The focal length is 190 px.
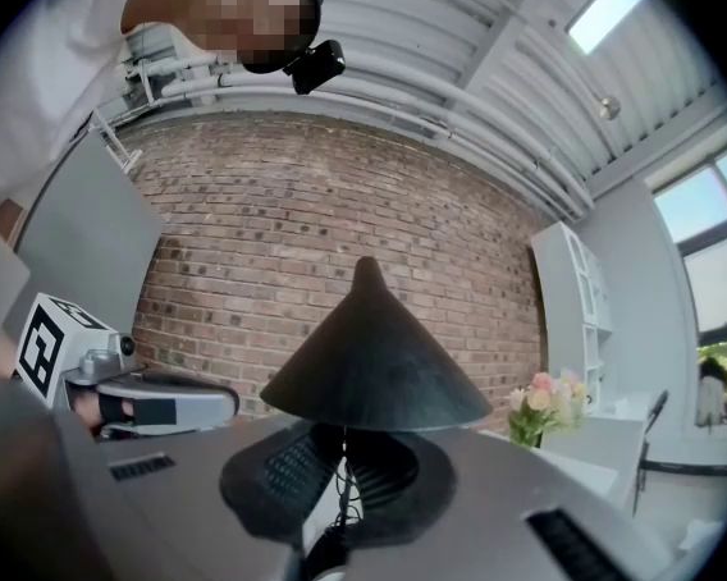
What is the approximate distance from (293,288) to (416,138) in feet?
4.704

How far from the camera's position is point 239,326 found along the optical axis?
605 mm

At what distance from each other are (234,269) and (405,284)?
0.701 m

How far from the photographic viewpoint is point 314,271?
29.02 inches

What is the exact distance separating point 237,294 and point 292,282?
0.214 metres

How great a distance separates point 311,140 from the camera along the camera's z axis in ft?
3.131

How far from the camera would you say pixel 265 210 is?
75.4 cm

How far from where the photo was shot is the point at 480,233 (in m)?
1.100

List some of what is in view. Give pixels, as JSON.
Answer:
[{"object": "thin cable", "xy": [341, 480]}]

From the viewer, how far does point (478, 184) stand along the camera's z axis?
1.286m

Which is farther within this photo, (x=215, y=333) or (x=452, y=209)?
(x=452, y=209)

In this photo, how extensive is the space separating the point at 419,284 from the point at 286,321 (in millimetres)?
582

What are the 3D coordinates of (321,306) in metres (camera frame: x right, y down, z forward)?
(-0.155, 0.060, 0.708)

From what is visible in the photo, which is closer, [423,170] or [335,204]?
[335,204]

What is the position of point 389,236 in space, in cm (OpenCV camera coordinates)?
(12.3, -25.3, 88.6)

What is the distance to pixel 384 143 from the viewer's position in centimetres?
111.1

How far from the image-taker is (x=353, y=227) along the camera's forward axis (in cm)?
84.4
